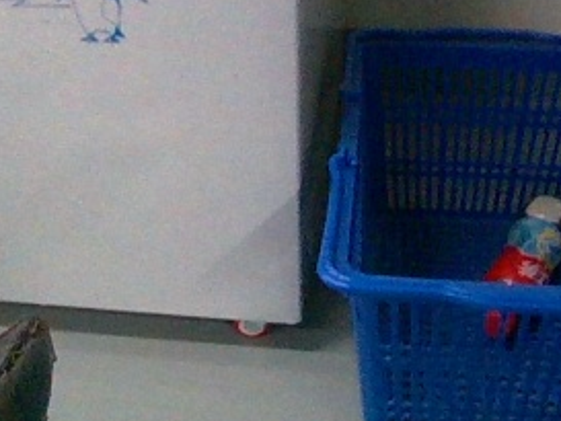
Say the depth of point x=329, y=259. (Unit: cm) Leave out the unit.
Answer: 63.7
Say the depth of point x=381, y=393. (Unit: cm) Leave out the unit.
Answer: 70.7
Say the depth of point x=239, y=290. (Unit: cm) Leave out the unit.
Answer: 83.3
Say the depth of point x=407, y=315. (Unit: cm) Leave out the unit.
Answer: 66.3
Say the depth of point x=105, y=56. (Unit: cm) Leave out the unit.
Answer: 69.6
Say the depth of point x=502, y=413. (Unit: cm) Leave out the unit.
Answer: 70.7
